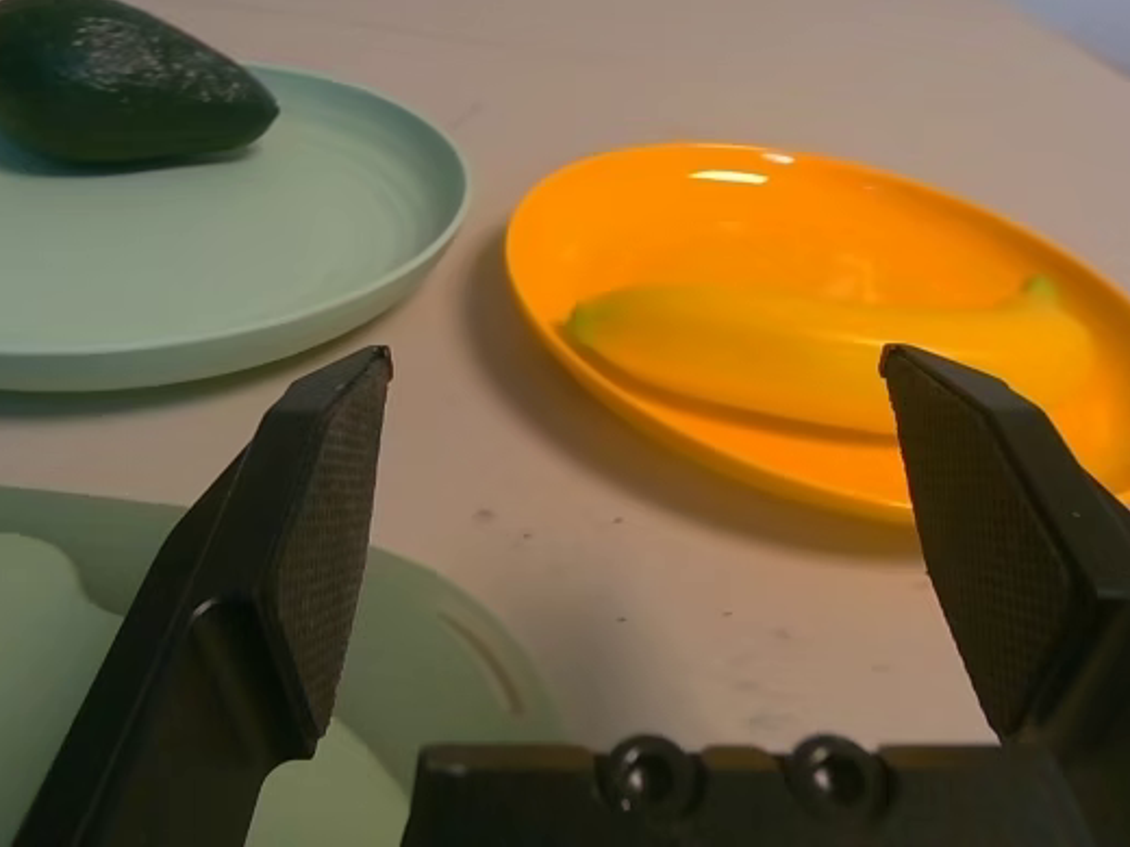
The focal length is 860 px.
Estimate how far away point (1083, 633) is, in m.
0.078
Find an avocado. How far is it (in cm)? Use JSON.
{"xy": [90, 81], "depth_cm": 24.7}
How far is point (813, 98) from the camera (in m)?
0.429
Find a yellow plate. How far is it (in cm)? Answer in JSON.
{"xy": [737, 216], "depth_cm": 29.8}
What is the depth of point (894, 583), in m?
0.179
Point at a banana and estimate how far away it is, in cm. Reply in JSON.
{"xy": [766, 352], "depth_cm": 19.9}
